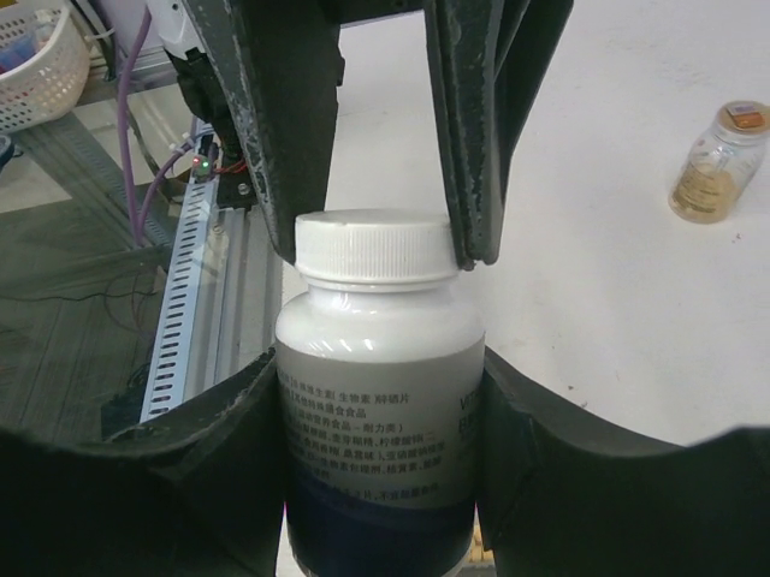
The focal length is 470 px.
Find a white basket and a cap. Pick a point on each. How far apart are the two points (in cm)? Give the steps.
White basket: at (42, 66), depth: about 63.5 cm
Cap: at (378, 247), depth: about 9.6 cm
Offset across the image: about 55.7 cm
Depth offset = 63.5 - 9.6 = 53.9 cm
Total distance = sqrt(offset across the image^2 + depth offset^2) = sqrt(55.7^2 + 53.9^2) = 77.5 cm
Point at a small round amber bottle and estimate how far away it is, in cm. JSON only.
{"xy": [718, 162], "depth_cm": 36.9}
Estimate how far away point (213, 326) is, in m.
0.445
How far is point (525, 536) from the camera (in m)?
0.082
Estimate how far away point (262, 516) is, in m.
0.101
